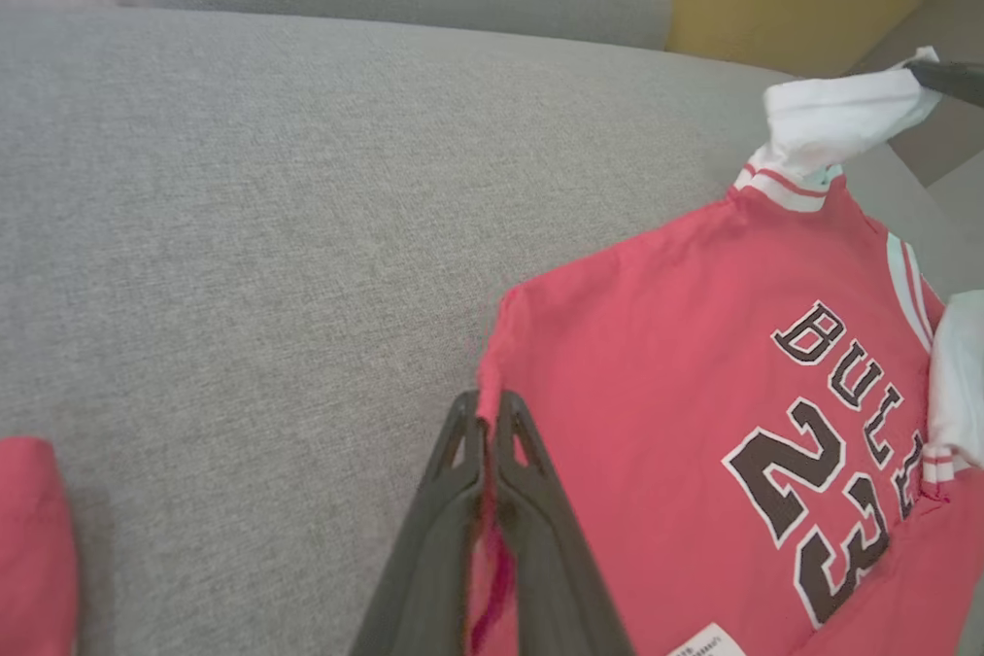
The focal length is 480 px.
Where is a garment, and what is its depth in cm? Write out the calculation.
Pixel: (714, 354)
Edges: (678, 219), (953, 653)
Apparent size = √((953 − 678)² + (653 − 219)²) = 514 px
Physical size ≈ 23.9 cm
Depth = focal length × physical size / apparent size = 480 × 23.9 / 514 = 22.3 cm
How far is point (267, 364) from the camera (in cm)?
15.2
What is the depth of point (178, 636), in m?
0.117
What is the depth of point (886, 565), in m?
0.209
